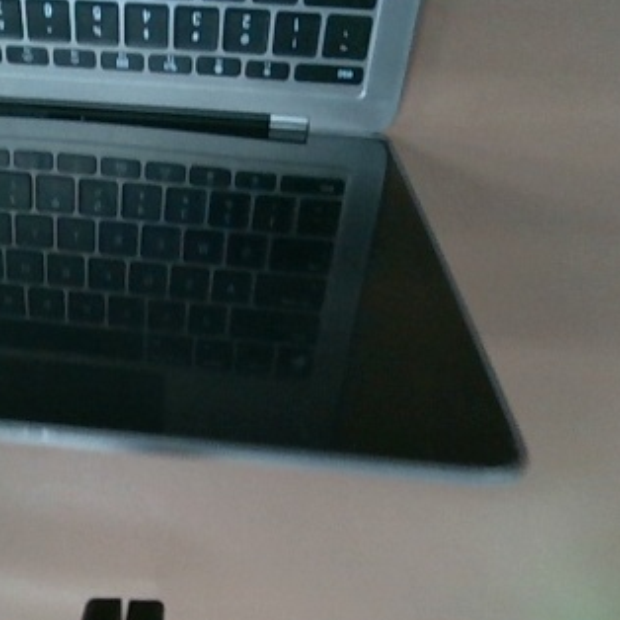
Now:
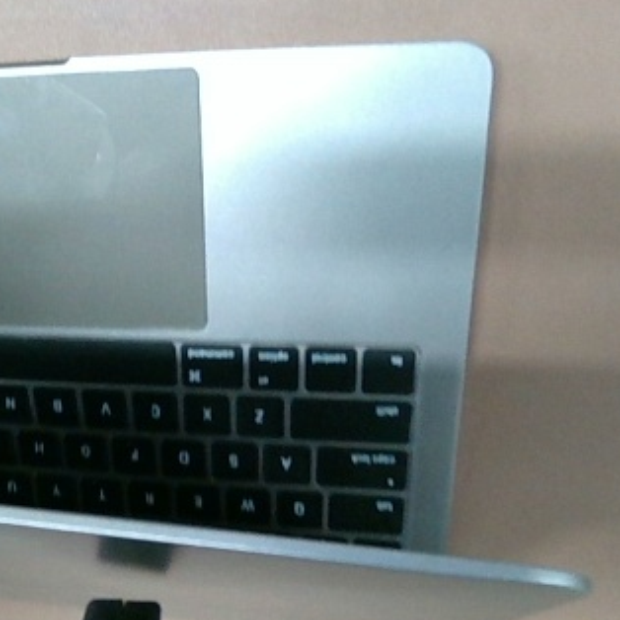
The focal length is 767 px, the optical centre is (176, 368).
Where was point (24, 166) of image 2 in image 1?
out of view
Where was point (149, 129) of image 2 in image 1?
out of view
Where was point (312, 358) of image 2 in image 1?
out of view
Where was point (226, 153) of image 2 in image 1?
out of view
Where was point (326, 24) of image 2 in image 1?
out of view
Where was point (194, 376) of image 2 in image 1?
out of view
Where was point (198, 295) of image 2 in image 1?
out of view
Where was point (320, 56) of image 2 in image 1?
out of view
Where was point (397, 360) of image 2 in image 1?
out of view
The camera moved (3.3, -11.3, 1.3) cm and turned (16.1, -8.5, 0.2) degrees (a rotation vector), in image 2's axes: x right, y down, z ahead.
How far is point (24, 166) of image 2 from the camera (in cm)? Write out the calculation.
Match in image 1: out of view, so can't triangulate
Estimated depth ≈ 25.4 cm
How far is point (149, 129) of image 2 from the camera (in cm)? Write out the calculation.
Match in image 1: out of view, so can't triangulate
Estimated depth ≈ 24.1 cm
